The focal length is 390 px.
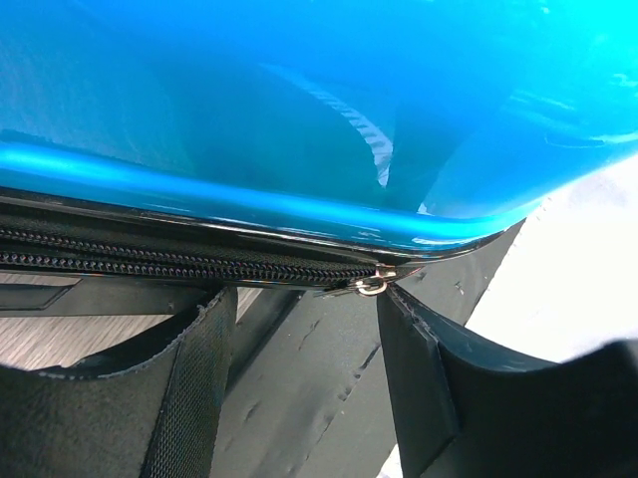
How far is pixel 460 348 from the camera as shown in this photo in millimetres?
84

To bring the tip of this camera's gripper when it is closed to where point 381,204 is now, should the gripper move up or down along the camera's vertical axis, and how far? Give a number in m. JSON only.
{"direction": "up", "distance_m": 0.027}

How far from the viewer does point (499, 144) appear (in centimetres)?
7.3

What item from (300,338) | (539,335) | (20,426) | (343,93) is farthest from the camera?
(539,335)

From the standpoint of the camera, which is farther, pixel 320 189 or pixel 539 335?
pixel 539 335

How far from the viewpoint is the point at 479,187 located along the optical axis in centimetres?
8.3

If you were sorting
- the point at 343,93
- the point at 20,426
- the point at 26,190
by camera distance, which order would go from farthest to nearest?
1. the point at 26,190
2. the point at 343,93
3. the point at 20,426

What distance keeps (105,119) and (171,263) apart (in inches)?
1.81

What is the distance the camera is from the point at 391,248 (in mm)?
106

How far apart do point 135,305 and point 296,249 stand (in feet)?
0.224

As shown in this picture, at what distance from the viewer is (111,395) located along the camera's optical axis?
0.181 ft

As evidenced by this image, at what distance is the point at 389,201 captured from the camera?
89mm

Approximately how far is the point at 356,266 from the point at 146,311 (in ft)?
0.260

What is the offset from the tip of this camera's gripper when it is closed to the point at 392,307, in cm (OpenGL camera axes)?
(2.6, -0.3, 2.4)

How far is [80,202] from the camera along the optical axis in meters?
0.089

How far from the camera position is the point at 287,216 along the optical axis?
0.094 metres

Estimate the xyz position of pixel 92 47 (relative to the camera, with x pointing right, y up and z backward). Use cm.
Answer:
(-3.4, 2.9, -5.8)

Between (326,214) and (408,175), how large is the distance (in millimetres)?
21

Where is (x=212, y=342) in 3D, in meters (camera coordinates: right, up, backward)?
(-0.031, -0.029, -0.112)

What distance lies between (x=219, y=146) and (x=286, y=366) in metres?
0.178

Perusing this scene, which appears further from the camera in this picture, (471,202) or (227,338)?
(227,338)

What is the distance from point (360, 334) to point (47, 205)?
0.625 ft

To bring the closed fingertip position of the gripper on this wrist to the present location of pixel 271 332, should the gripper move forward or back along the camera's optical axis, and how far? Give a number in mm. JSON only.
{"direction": "forward", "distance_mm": 81}

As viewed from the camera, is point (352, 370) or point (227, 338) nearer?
point (227, 338)

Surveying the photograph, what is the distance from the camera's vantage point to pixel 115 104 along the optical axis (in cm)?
6.7

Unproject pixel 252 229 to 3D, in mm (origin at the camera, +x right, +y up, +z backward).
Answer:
(-17, 3, -100)

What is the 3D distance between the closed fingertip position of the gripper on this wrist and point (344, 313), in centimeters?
10.0
